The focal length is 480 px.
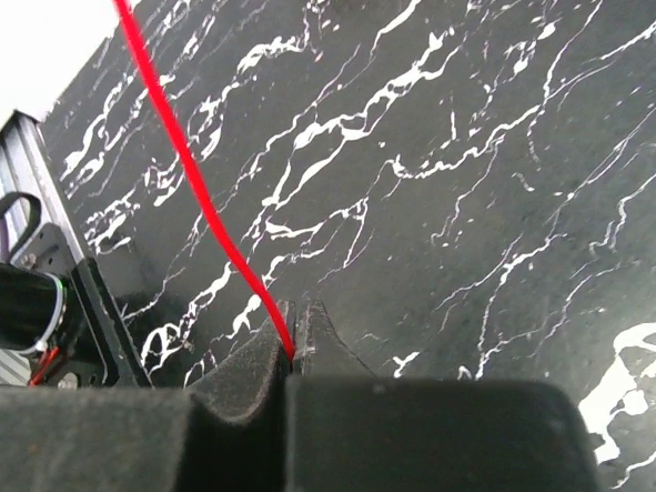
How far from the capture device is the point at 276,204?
0.304 metres

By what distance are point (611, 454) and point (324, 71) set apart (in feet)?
0.878

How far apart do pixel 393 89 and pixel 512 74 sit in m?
0.068

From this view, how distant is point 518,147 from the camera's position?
23.5 cm

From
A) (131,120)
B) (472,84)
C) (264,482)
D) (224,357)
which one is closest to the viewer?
(264,482)

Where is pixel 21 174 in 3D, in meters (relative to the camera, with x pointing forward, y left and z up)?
(0.521, 0.335, 0.078)

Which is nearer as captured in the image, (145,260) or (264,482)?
(264,482)

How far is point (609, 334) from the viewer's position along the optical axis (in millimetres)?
188

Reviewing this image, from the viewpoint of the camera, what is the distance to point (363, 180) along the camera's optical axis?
27.6 centimetres

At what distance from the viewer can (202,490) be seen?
4.1cm

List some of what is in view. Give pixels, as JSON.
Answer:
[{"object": "red wire", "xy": [192, 172]}]

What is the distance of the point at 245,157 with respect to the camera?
335mm

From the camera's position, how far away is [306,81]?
33.1cm

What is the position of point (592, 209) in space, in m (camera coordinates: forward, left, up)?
(0.208, -0.114, 0.016)

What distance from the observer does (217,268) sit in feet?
1.023

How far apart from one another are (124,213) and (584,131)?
0.330 m

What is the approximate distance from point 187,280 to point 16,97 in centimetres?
41.2

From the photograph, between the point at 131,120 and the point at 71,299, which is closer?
the point at 71,299
